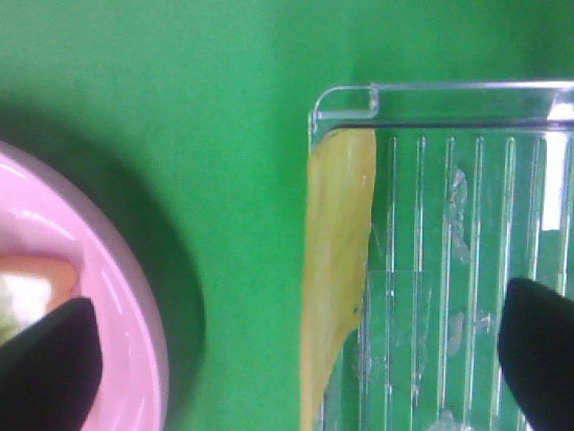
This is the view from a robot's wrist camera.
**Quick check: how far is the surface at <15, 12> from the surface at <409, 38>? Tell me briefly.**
About 16.6 centimeters, straight-line.

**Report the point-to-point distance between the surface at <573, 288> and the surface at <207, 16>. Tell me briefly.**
Estimated: 18.6 centimeters.

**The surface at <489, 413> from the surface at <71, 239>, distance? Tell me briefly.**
approx 20.0 centimeters

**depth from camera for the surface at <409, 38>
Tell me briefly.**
20.3 centimeters.

